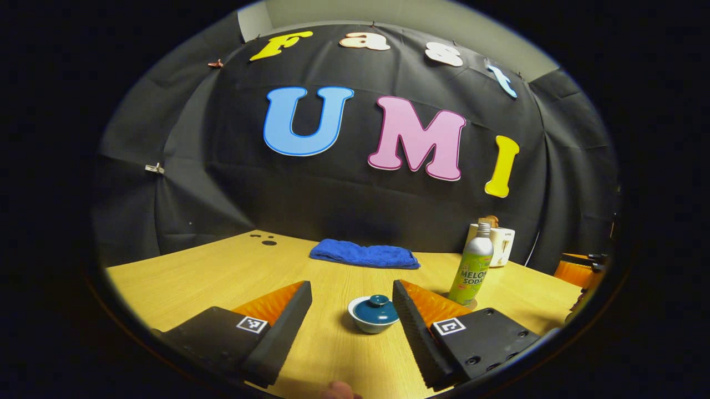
- Compare the teal domed lid seen at (373, 313) with the pale wooden table seen at (222, 271): which one is closer to the camera?
- the teal domed lid
- How far off is pixel (254, 132) from whoever took this picture, in centimeters? A rough figure will do.
- 59 cm
- What's nearer the camera in this picture, pixel (444, 184) or pixel (440, 307)?
- pixel (440, 307)
- What's the z-distance of pixel (402, 264) from the camera, in centimeters? A rough figure will do.
- 51 cm
- Give me the depth of pixel (208, 186). (Unit: centimeters) A rough figure will do.
- 57 cm
